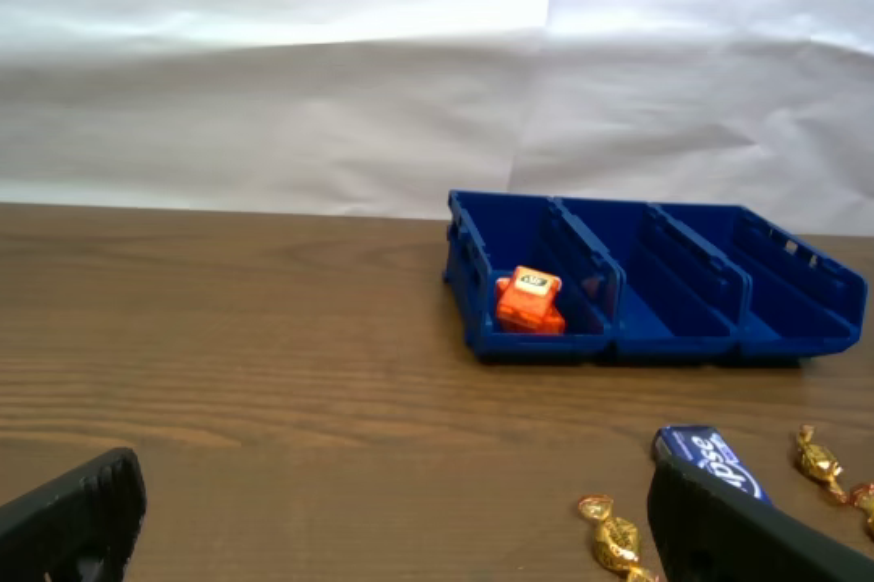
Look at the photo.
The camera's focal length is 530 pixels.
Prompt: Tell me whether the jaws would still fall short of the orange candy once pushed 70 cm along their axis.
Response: No

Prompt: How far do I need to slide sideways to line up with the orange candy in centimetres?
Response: Right by 9.1 cm

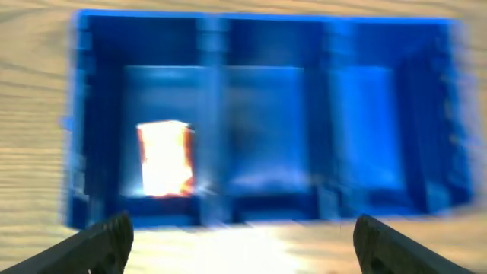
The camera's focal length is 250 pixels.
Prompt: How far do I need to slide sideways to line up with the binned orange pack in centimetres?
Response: Left by 7.1 cm

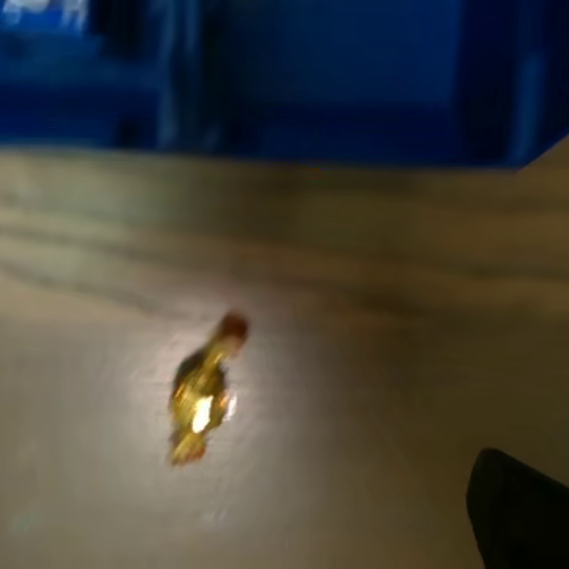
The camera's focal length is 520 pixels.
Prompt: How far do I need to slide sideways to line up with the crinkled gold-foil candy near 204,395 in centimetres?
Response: Left by 1.1 cm

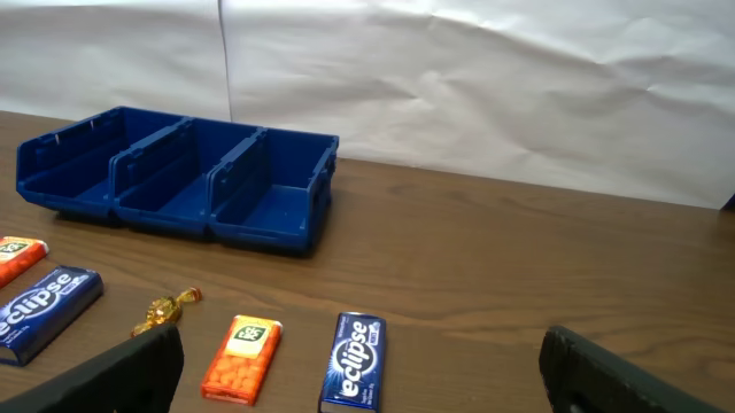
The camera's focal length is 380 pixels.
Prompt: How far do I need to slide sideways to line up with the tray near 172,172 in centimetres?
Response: Left by 23.9 cm

